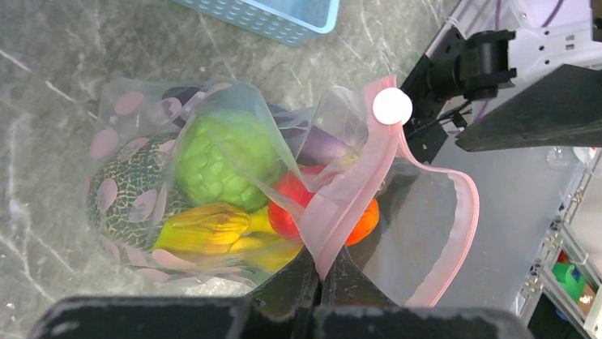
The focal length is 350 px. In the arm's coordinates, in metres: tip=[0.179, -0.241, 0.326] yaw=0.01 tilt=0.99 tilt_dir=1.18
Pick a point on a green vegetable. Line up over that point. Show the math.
Green vegetable: pixel (228, 153)
Spot straight below the gripper: (272, 224)
Gap right in the picture ~ -0.022 m
Gap up in the picture ~ 0.043 m
Picture right, in the arm's axes = (cos(yaw), sin(yaw)) = (cos(0.01), sin(0.01)) = (1.000, 0.010)
Picture up, in the arm's axes = (-sin(yaw), cos(yaw)) = (-0.010, 1.000)
Move = gap right * picture right + gap up * picture up = -0.022 * (1.000, 0.010) + 0.043 * (-0.010, 1.000) = (-0.022, 0.043) m
Goal = tip + move = (0.179, -0.241) + (-0.022, 0.043) = (0.157, -0.198) m
Distance to move = sqrt((-0.022)**2 + 0.043**2) = 0.048 m
Lined up before moving (within 0.02 m)? 0.048 >= 0.02, so no
